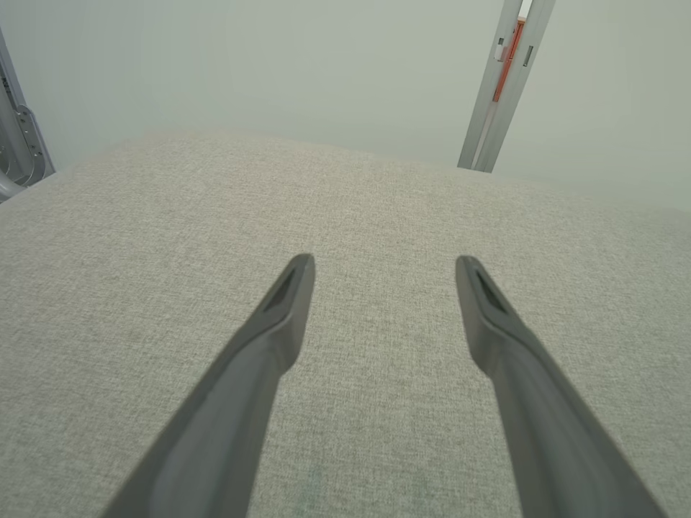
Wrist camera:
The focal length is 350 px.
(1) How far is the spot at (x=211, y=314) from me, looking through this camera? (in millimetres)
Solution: 219 millimetres
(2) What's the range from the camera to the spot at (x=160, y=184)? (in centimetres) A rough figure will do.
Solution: 33 centimetres
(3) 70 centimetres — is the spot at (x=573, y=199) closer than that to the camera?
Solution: Yes
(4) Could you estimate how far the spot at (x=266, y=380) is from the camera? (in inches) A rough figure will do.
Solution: 3 inches
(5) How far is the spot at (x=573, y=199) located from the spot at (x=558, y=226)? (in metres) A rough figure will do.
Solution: 0.10 metres
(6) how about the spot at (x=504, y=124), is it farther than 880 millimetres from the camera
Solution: No
